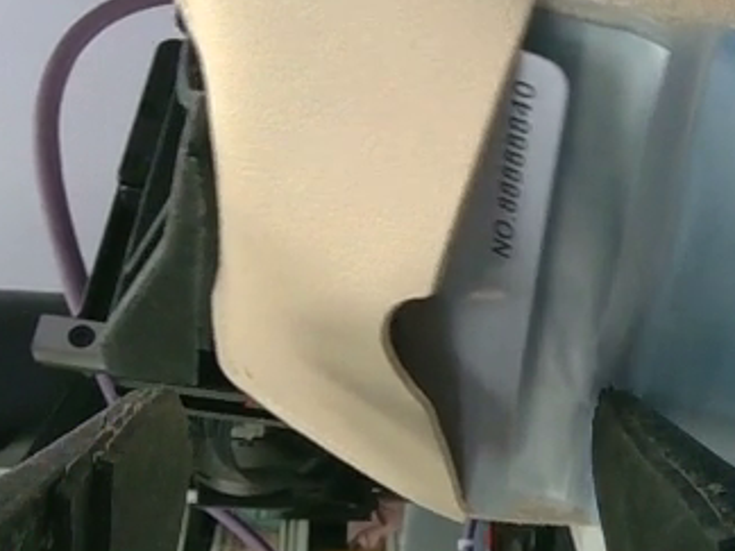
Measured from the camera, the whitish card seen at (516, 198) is 12.6 centimetres away.
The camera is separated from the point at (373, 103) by 12.1 centimetres.
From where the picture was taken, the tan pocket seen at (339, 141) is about 12.7 centimetres away.
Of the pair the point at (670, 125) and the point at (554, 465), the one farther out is the point at (554, 465).
